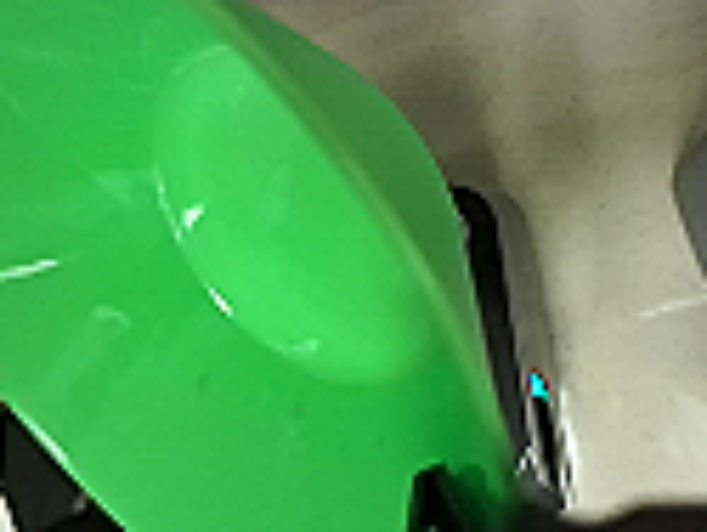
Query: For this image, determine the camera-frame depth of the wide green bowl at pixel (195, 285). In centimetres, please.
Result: around 21.8 centimeters
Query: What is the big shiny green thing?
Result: It looks like a smooth plastic bowl or similar curved container.
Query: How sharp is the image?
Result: Blurry and low resolution.
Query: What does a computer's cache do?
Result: It keeps frequently used data close at hand so it can be accessed faster.
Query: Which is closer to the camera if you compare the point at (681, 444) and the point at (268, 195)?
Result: the point at (268, 195)
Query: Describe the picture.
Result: A shiny green bowl-like object fills much of a close-up view, with a dark, narrow object beside it on a pale surface.
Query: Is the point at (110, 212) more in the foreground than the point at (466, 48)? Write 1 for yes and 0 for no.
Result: 1
